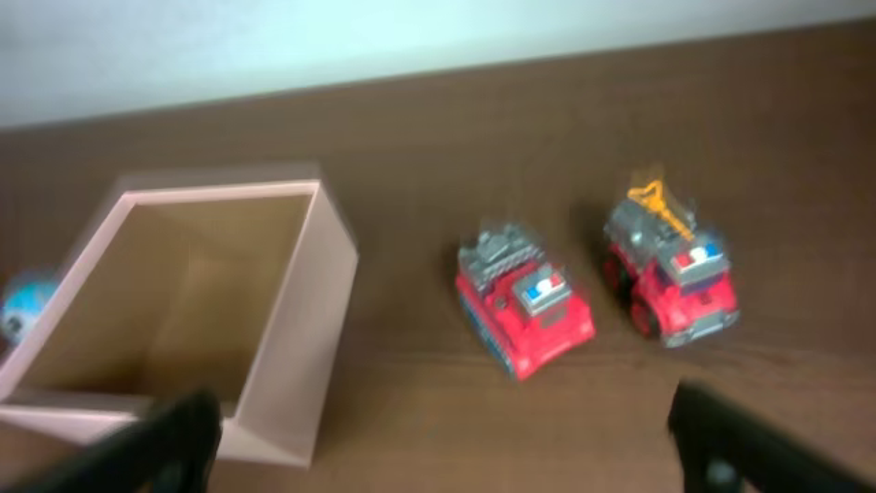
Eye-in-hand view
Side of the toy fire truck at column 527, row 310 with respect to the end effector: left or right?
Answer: right
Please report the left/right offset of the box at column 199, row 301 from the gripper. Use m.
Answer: left by 0.228
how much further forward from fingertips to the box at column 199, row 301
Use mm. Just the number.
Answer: 290
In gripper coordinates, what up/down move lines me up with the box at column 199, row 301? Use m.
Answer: down by 0.155
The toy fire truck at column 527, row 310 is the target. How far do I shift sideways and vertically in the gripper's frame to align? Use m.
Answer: right by 0.057, down by 0.079
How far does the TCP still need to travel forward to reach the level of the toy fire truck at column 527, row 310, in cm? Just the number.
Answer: 16.1
